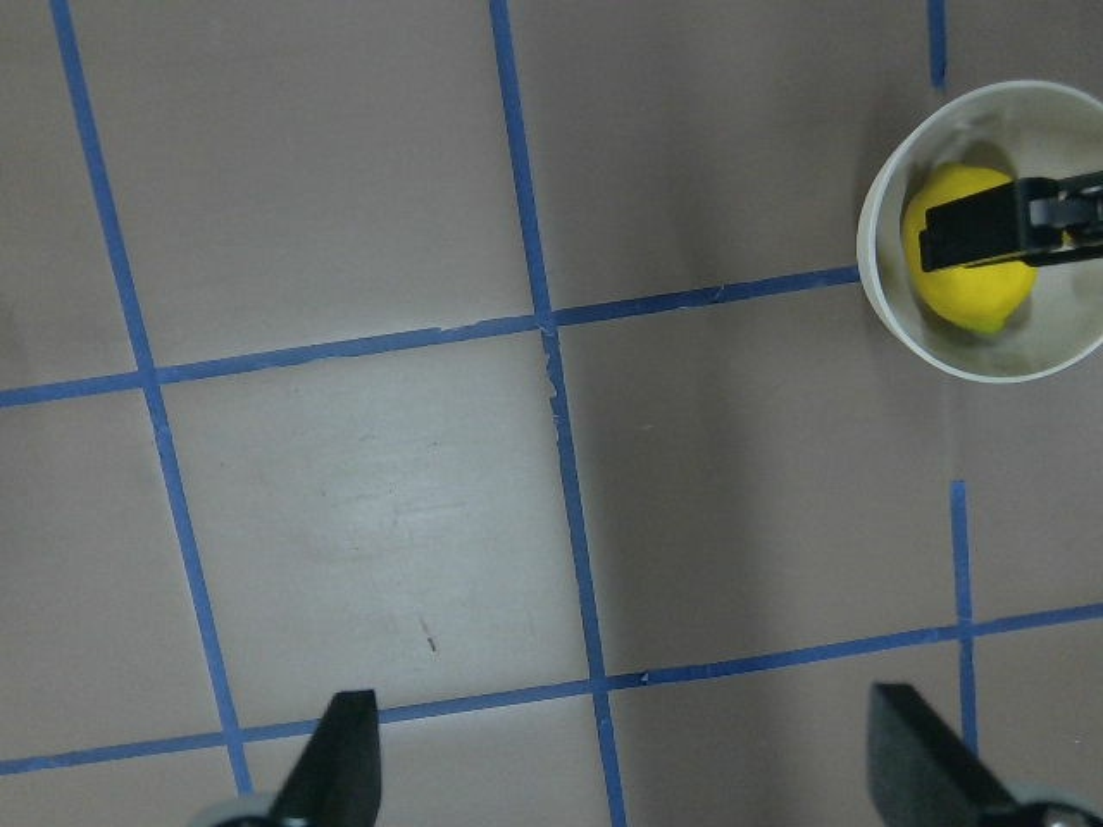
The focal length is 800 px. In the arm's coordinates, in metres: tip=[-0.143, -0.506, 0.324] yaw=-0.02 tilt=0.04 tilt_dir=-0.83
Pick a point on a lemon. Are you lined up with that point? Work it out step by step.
Lemon: pixel (971, 297)
Where the gripper would land: (565, 434)
Gap right in the image ≈ 0.214 m
Gap up in the image ≈ 0.077 m
Image right, in the arm's axes = (cos(yaw), sin(yaw)) = (cos(-0.02), sin(-0.02)) = (1.000, -0.020)
Image up, in the arm's axes = (-sin(yaw), cos(yaw)) = (0.020, 1.000)
Move = gap right · image right + gap up · image up = 0.214 · (1.000, -0.020) + 0.077 · (0.020, 1.000) = (0.216, 0.073) m
New position = tip + move = (-0.143, -0.506) + (0.216, 0.073) = (0.073, -0.433) m
Distance to move = √(0.216² + 0.073²) = 0.228 m
Lined up (within 0.02 m)? 0.228 ≥ 0.02, so no
